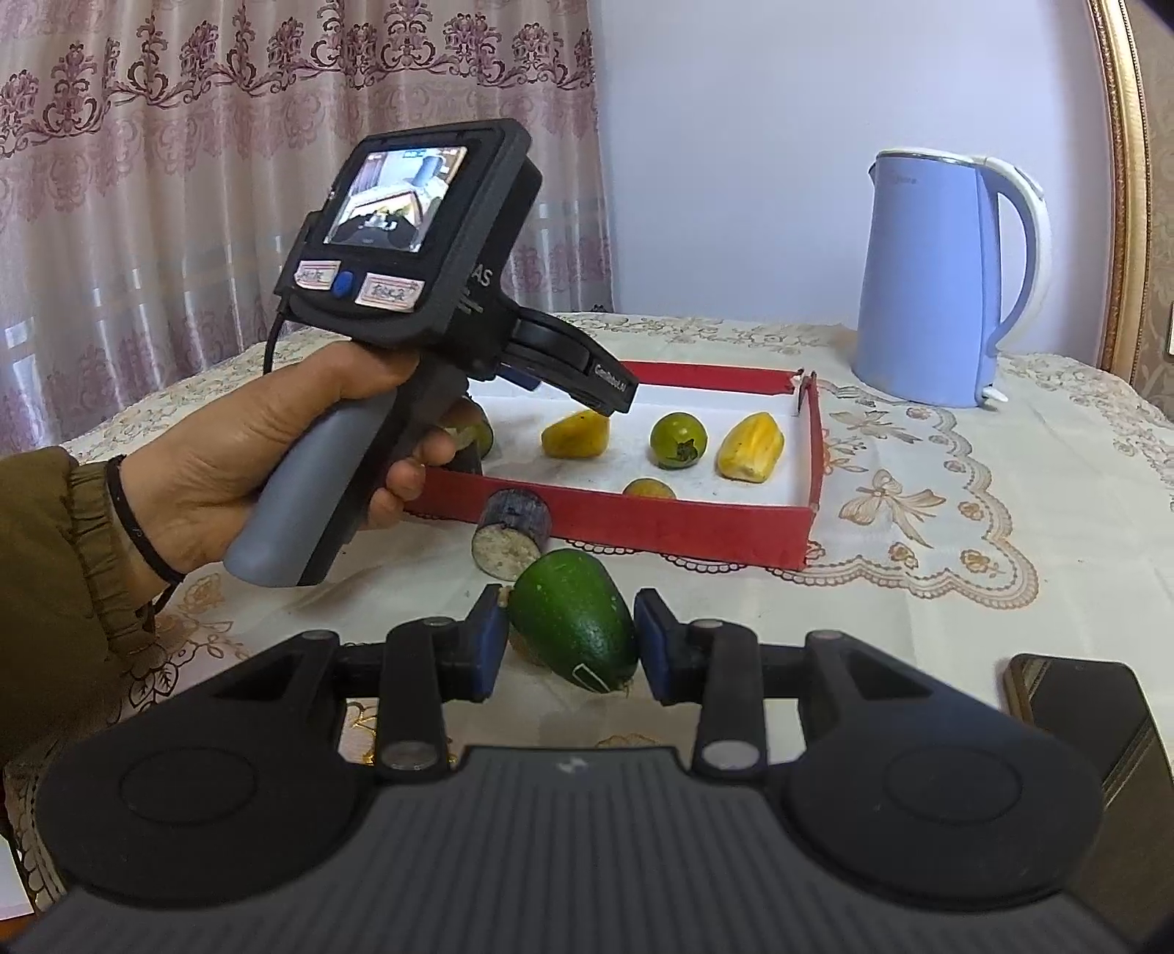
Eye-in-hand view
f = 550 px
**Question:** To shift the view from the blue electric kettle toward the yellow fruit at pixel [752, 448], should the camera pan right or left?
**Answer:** left

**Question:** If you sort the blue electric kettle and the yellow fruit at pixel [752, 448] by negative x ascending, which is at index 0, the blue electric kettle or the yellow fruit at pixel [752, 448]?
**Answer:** the blue electric kettle

